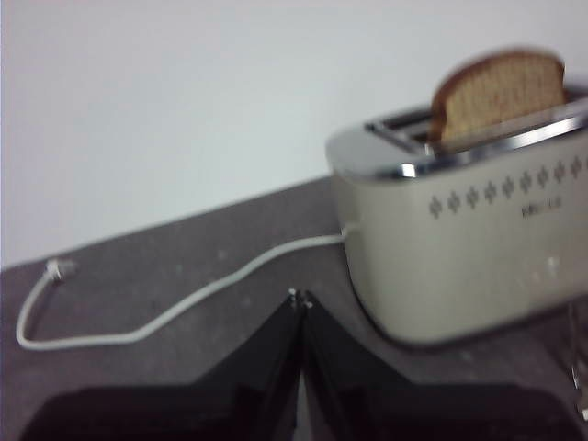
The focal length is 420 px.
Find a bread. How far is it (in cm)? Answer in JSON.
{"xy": [509, 84], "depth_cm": 30.3}
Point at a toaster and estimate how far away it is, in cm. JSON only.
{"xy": [466, 241], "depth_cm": 30.5}
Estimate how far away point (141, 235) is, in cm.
78.6
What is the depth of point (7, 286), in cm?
72.0
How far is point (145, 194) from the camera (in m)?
0.791
